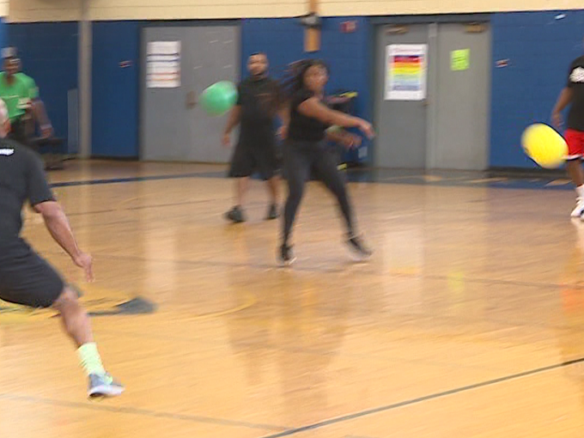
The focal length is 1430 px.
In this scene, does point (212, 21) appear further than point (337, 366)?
Yes

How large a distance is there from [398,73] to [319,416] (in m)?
18.6

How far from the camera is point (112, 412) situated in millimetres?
6819

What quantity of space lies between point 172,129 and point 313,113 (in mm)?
15090

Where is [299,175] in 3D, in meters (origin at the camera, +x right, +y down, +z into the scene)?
(0.06, -0.38, 12.42)

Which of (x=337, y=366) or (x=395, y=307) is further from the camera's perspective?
(x=395, y=307)

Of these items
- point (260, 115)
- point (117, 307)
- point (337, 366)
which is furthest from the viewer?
point (260, 115)

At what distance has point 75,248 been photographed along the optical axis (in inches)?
266

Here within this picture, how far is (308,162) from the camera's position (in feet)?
41.0

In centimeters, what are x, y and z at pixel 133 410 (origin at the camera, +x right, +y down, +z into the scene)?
(-76, 92, 686)

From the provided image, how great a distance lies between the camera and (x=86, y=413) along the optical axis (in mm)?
6805

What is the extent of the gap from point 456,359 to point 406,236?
6432mm

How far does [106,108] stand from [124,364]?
20118 mm

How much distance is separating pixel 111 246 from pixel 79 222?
2.22 metres

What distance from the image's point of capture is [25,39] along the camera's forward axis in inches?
1103

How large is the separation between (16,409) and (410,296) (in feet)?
14.6

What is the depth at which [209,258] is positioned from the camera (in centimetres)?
1280

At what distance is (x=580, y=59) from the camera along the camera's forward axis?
16854 mm

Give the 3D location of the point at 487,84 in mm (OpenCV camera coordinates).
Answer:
(3271, -2254, 24200)

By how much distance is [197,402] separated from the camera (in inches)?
278

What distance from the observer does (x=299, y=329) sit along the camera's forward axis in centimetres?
929

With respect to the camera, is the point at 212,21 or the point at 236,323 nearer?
the point at 236,323

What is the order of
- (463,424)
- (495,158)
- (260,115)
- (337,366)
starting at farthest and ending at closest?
(495,158), (260,115), (337,366), (463,424)
